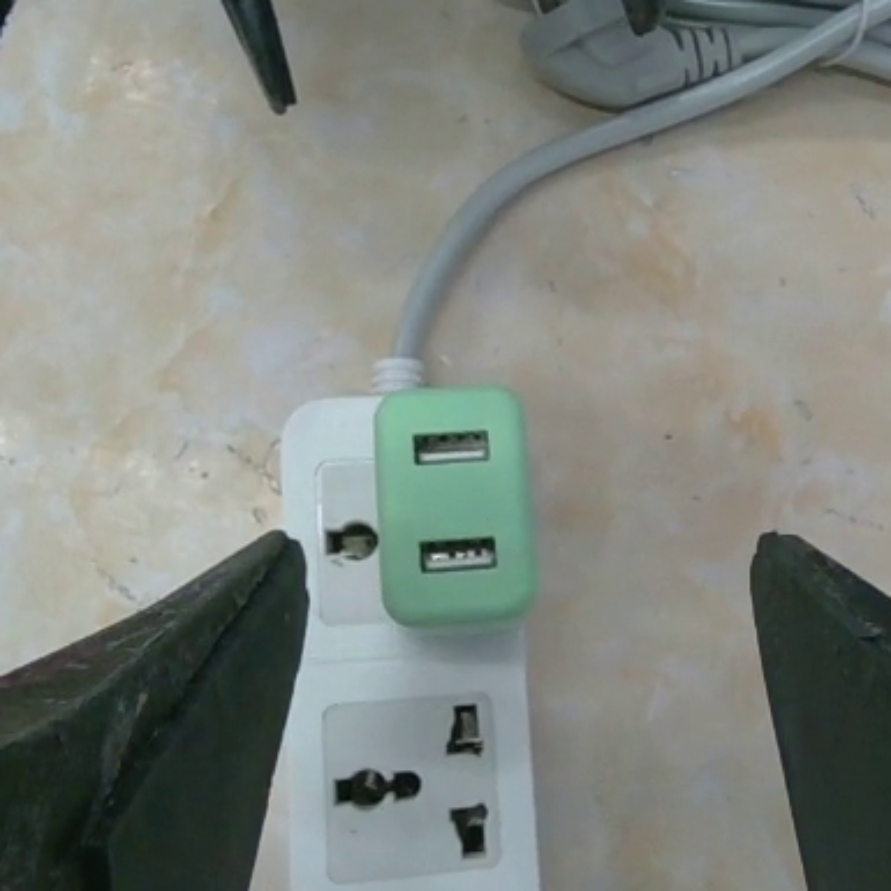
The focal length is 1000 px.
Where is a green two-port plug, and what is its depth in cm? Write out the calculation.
Location: (454, 491)
Edges: (448, 390), (461, 625)
Apparent size = √((461 − 448)² + (625 − 390)²) = 235 px
Actual size ≈ 3.9 cm
Distance from the camera = focal length × actual size / apparent size = 1000 × 3.9 / 235 = 16.6 cm
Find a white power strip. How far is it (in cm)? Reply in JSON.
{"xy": [413, 841], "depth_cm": 19.6}
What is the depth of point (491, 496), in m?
0.167
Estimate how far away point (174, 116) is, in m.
0.254
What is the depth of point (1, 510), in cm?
22.9
